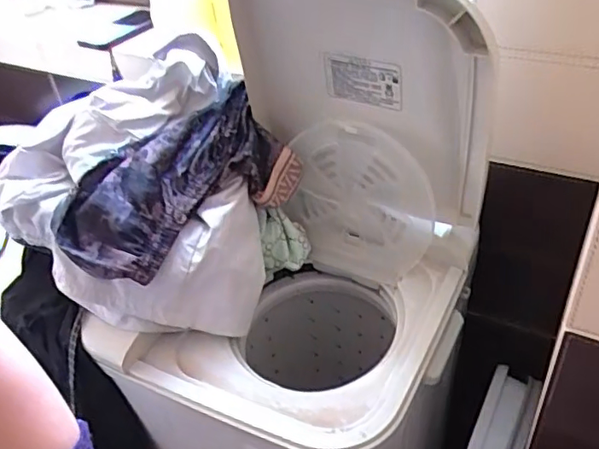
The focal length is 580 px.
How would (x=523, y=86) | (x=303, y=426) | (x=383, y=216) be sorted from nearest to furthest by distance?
(x=303, y=426), (x=523, y=86), (x=383, y=216)

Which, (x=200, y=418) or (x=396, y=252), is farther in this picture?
(x=396, y=252)

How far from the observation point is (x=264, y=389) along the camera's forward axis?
26.43 inches

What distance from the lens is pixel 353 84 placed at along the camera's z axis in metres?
0.704

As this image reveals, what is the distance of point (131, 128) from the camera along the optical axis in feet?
2.329

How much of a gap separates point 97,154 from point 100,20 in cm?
70.3

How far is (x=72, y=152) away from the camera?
0.708m

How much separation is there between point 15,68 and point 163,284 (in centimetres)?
79.4

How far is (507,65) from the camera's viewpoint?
0.678 meters

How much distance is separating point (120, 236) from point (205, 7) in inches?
21.87

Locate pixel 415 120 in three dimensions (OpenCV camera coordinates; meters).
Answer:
(0.136, -0.122, 0.682)

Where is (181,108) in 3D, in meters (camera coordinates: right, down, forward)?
(-0.153, -0.150, 0.750)

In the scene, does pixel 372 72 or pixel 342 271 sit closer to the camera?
pixel 372 72

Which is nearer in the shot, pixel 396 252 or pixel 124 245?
pixel 124 245

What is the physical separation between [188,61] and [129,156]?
15.0 cm

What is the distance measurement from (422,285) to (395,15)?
1.098 ft

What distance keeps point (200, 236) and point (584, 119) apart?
47.6cm

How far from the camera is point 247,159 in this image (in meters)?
0.708

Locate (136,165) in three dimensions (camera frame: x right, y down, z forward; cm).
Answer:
(-19.1, -7.0, 68.0)

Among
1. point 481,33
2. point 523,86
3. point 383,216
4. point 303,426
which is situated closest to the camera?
point 481,33

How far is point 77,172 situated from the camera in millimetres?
718

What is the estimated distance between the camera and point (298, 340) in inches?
37.70

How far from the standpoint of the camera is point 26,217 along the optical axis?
0.717 metres
